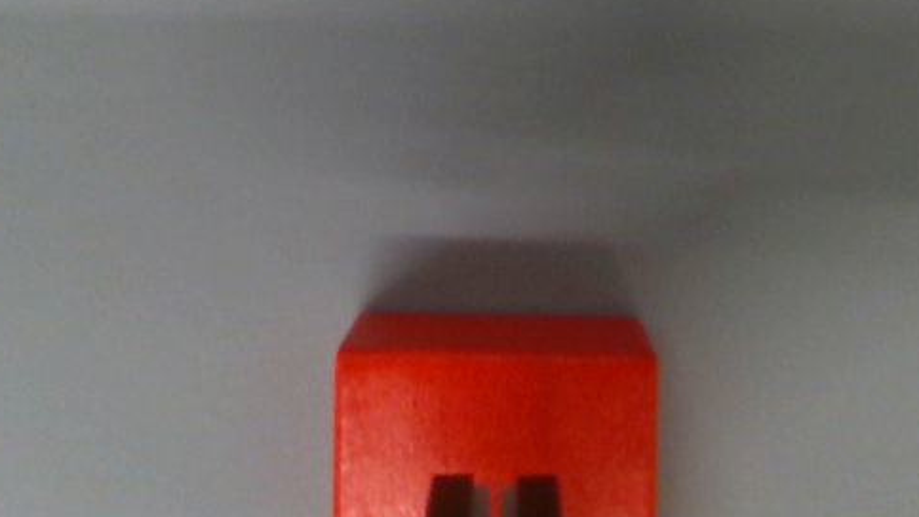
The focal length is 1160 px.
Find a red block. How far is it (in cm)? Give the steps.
Pixel: (497, 398)
Edges: (335, 439), (657, 439)
Size in pixels = 657 - 335 = 322 px
Physical size ≈ 4.4 cm
Distance = focal length × physical size / size in pixels = 1160 × 4.4 / 322 = 15.9 cm
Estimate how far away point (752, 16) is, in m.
0.173
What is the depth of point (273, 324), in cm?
17.8
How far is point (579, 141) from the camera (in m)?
0.175
